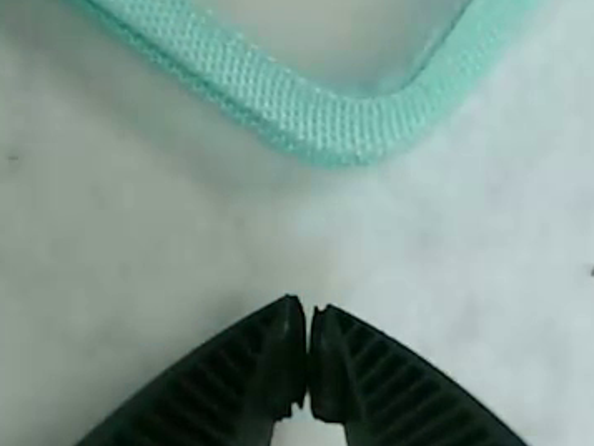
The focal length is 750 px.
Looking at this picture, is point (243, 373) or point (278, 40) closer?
point (243, 373)

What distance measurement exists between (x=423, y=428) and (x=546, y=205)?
8.6 cm

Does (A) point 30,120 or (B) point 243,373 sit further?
(A) point 30,120

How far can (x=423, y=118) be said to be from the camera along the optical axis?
155 mm

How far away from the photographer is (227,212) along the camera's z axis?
6.54 inches

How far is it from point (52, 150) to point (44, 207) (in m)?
0.012

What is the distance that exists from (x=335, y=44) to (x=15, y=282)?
0.085 meters

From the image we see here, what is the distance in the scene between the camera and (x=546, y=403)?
0.544ft

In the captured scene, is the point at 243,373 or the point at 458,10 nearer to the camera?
the point at 243,373

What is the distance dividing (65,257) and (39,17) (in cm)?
5.2

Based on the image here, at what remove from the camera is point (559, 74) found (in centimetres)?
17.4

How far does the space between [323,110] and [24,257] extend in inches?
2.75

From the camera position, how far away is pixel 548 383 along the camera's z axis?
16.6cm

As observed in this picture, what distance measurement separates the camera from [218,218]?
166 mm

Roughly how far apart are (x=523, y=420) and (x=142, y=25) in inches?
4.62

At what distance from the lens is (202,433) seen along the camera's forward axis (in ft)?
0.344

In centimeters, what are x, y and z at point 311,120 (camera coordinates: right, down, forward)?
(0.3, -2.1, 15.3)

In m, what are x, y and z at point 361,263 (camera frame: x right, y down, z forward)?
(0.015, 0.009, 0.167)

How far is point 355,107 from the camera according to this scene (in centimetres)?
15.3

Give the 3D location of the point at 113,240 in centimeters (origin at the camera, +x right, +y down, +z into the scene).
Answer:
(-3.9, 0.4, 16.4)

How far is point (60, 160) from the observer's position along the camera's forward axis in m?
0.166
